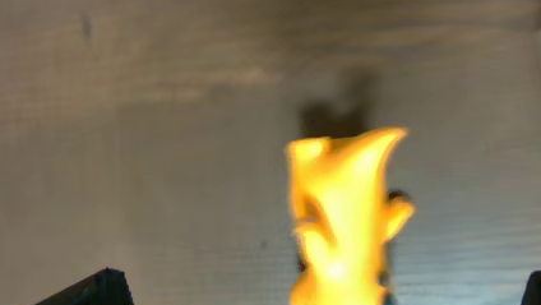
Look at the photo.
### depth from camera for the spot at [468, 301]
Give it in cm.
about 28.4 cm

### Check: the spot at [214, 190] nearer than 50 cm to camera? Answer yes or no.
yes

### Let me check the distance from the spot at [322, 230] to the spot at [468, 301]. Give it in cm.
about 13.9 cm

